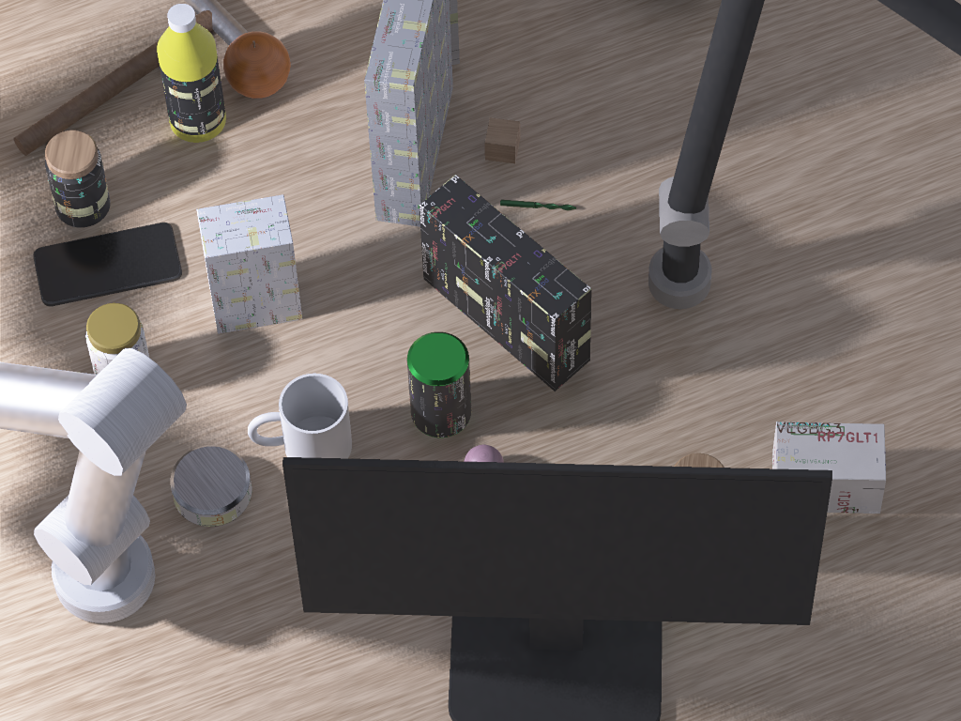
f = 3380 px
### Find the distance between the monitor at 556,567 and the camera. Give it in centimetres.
It's 333 cm away.

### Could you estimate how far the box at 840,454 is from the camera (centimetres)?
Estimated at 355 cm.

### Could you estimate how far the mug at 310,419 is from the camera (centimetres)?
It's roughly 366 cm from the lens.

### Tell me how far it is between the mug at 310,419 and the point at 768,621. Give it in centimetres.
Roughly 57 cm.

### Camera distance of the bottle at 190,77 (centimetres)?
Its depth is about 374 cm.

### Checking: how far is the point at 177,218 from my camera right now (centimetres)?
Roughly 380 cm.

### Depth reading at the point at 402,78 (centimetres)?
Close to 356 cm.

